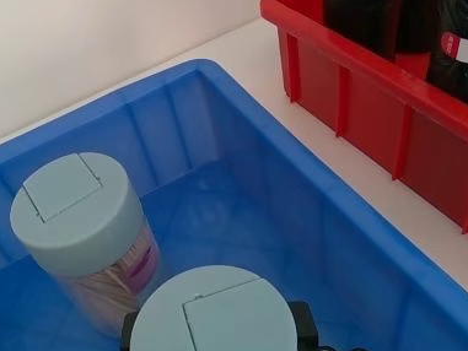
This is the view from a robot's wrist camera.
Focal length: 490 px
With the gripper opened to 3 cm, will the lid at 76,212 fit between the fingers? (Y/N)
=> N
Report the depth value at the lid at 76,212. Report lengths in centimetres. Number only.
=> 18.1
